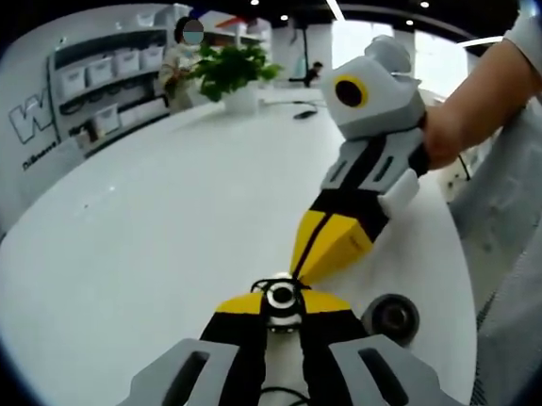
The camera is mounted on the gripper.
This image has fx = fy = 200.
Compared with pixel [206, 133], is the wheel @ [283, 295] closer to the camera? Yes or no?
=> Yes.
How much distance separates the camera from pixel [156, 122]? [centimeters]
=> Pixel [156, 122] lies at roughly 89.8 cm from the camera.
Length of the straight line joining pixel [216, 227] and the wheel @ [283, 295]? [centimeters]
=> distance from pixel [216, 227] to the wheel @ [283, 295] is roughly 11.5 cm
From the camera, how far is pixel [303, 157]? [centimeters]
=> Seen from the camera, pixel [303, 157] lies at a depth of 33.0 cm.
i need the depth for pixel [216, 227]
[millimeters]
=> In this image, the depth of pixel [216, 227] is roughly 209 mm.
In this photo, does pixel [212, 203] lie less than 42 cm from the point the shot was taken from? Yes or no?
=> Yes.
